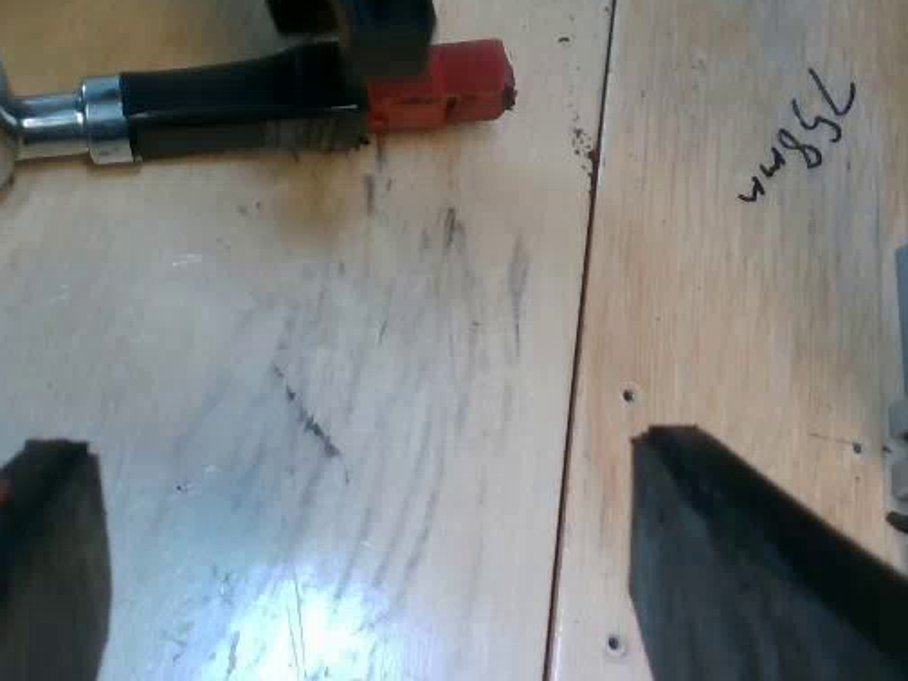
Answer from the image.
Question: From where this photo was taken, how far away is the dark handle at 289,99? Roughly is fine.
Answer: Approximately 32 cm

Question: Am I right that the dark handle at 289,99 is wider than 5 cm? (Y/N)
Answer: N

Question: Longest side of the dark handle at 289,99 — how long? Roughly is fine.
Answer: Approximately 7 cm

